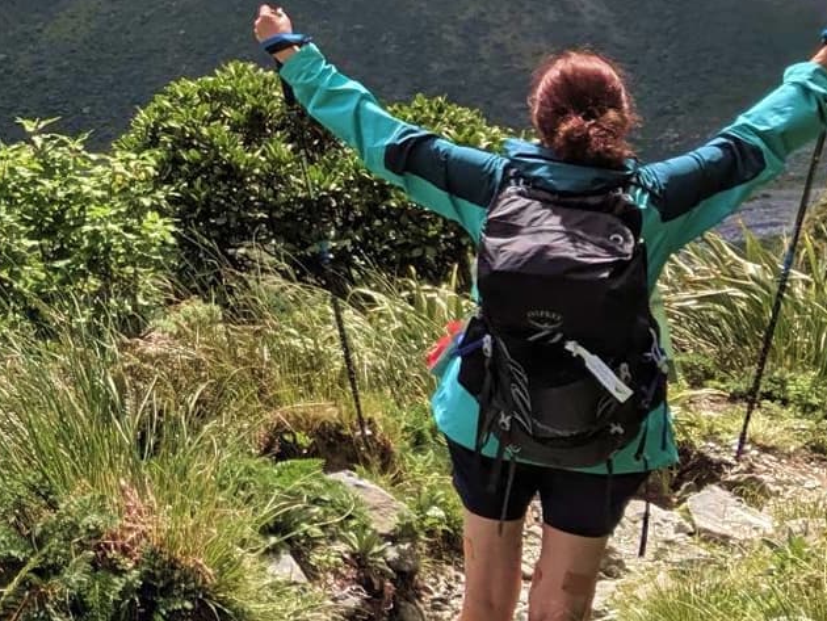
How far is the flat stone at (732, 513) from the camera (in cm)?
602.7
